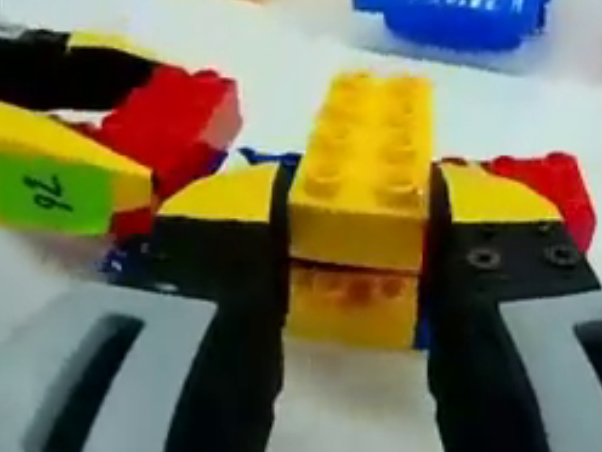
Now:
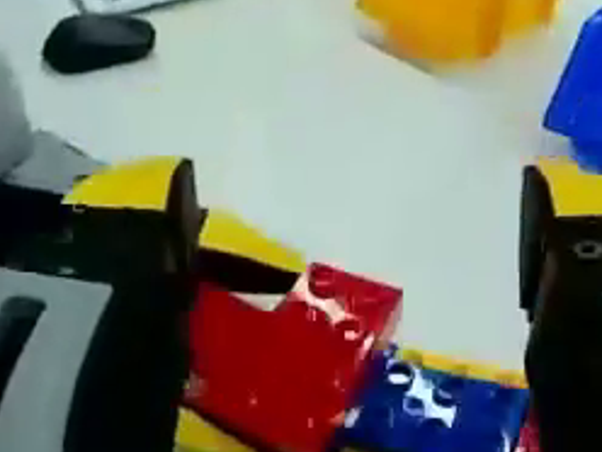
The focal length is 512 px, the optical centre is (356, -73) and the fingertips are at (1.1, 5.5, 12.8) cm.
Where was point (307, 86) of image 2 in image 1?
[141, 20]
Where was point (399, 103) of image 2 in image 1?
[227, 21]
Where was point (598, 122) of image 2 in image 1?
out of view
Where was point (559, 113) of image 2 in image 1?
out of view
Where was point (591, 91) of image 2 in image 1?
out of view
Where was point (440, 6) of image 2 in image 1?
out of view
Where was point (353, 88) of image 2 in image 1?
[184, 17]
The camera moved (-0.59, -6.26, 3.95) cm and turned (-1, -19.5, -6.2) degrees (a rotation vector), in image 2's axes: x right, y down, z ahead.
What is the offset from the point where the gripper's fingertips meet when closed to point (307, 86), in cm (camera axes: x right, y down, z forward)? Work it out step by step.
In image 1: (141, 20)
Lens distortion: significant, but it mostly cancels in the depth
With the camera's turn undone = (141, 20) rotated by (1, 19.5, 6.2) degrees = (319, -9)
Disparity in y = -9 - 86 = -95 px
Pixels from centre = -9 - (-73) = 64 px
Depth = (focal length × move down - pixels from centre × move ahead) / disparity = (512 × (-6.26) - 64 × 3.95) / (-95) = (-3205.12 - 252.8) / (-95) = -3457.92 / (-95) = 36.4 cm
Right of the camera ≈ -3.7 cm
Down from the camera ≈ 11.7 cm
From the fingertips = (right, down, depth) - fingertips = (-3.7, 11.7, 36.4) - (1.1, 5.5, 12.8) = (-4.8, 6.2, 23.6) cm
Between the fingers? no
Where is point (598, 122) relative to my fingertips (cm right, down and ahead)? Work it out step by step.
In image 1: out of view, so can't triangulate
Estimated depth ≈ 24.2 cm
Right of the camera ≈ 13.1 cm
Down from the camera ≈ 10.6 cm
From the fingertips = (right, down, depth) - fingertips = (13.1, 10.6, 24.2) - (1.1, 5.5, 12.8) = (12.0, 5.1, 11.4) cm
Between the fingers? no
